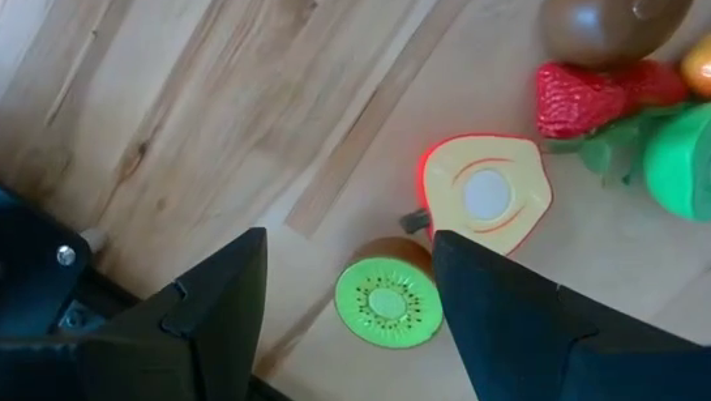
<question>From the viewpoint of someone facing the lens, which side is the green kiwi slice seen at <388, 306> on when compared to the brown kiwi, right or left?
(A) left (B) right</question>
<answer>(B)</answer>
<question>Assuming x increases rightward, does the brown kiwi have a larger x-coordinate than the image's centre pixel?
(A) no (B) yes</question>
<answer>(B)</answer>
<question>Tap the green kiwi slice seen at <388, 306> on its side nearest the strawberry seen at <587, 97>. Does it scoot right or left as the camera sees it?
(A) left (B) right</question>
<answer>(A)</answer>
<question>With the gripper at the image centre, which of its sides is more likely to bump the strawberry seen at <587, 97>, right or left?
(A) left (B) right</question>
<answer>(B)</answer>
